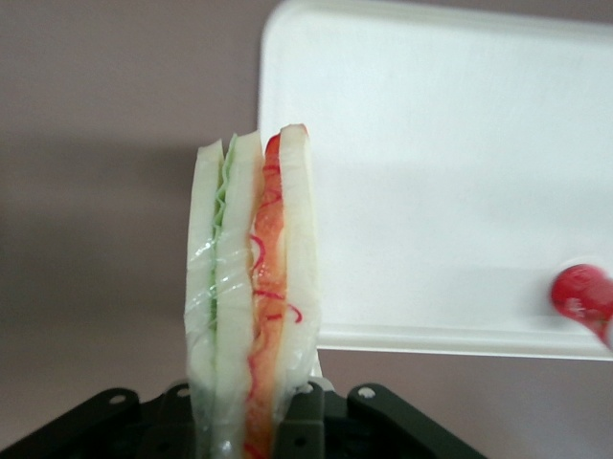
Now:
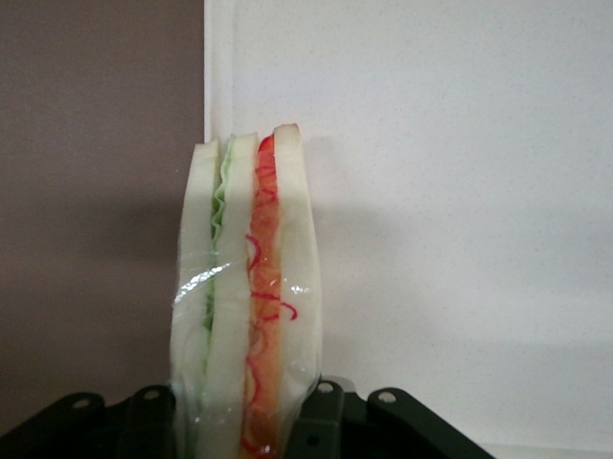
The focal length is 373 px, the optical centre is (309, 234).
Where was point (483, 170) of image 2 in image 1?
[430, 165]
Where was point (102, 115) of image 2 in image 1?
[186, 114]
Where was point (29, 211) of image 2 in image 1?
[130, 177]
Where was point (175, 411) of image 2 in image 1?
on the gripper
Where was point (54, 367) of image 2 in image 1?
[145, 282]
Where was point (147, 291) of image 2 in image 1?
hidden
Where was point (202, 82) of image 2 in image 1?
[257, 97]
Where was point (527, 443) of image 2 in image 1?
[440, 326]
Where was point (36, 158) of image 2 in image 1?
[137, 141]
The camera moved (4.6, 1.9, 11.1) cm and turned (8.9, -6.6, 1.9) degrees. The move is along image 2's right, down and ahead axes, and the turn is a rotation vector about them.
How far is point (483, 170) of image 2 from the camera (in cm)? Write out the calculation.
Match in image 1: (430, 165)
Lens distortion: small
With the camera's turn undone = (430, 165) rotated by (-8.9, 6.6, -1.9) degrees = (475, 217)
Disparity in y = 217 - 170 = 47 px
Pixels from centre = 217 - 234 = -17 px
Depth = (focal length * move down - pixels from centre * move ahead) / disparity = (373 * 1.9 - (-17) * 11.1) / 47 = (708.7 - (-188.7)) / 47 = 897.4 / 47 = 19.1 cm
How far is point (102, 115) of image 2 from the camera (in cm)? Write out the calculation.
Match in image 1: (186, 114)
Lens distortion: small
With the camera's turn undone = (186, 114) rotated by (-8.9, 6.6, -1.9) degrees = (233, 181)
Disparity in x = 233 - 102 = 131 px
Pixels from centre = 233 - 309 = -76 px
Depth = (focal length * move right - pixels from centre * move ahead) / disparity = (373 * 4.6 - (-76) * 11.1) / 131 = (1715.8 - (-843.6)) / 131 = 2559.4 / 131 = 19.5 cm
